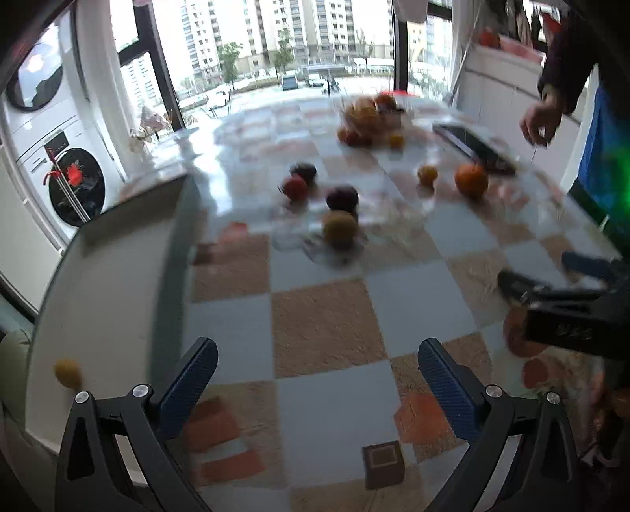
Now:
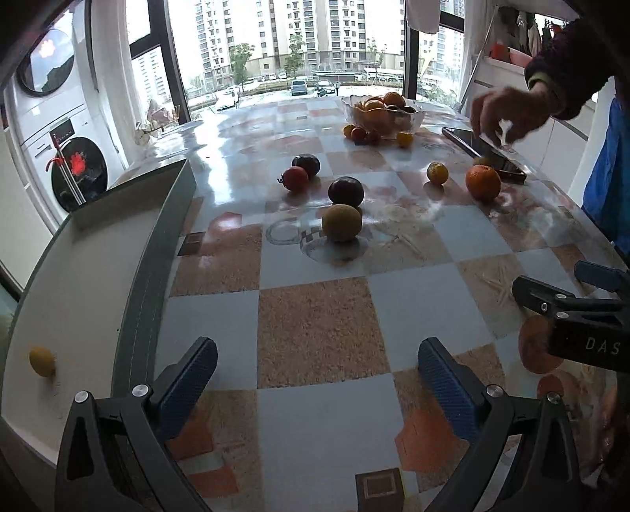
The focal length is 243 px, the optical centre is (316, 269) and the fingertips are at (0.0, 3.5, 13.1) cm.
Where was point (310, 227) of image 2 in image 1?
[311, 232]
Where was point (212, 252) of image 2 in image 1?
[223, 261]
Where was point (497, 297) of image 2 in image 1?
[483, 290]
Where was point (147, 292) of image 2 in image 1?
[167, 301]
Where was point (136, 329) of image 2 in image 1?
[161, 336]
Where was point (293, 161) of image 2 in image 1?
[291, 168]
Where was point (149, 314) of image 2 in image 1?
[171, 321]
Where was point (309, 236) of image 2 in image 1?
[310, 242]
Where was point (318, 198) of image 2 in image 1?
[317, 203]
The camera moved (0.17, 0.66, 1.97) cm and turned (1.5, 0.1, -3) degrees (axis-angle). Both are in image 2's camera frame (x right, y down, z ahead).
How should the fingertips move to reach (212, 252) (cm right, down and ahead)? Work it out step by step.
In image 1: (223, 261)
Lens distortion: too large to triangulate
Depth by eye ~ 16.9 cm
Right of the camera ~ -7.8 cm
Down from the camera ~ -1.2 cm
From the fingertips = (right, down, depth) - fingertips = (-7.8, -1.2, 16.9) - (0.0, 3.5, 13.1) = (-7.8, -4.7, 3.8) cm
Would the fingertips close on that exact spot? no
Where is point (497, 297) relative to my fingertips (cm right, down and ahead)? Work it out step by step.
In image 1: (483, 290)
Lens distortion: too large to triangulate
Depth by eye ~ 12.7 cm
Right of the camera ~ 11.8 cm
Down from the camera ~ 1.8 cm
From the fingertips = (right, down, depth) - fingertips = (11.8, 1.8, 12.7) - (0.0, 3.5, 13.1) = (11.8, -1.7, -0.4) cm
Would the fingertips close on that exact spot? no
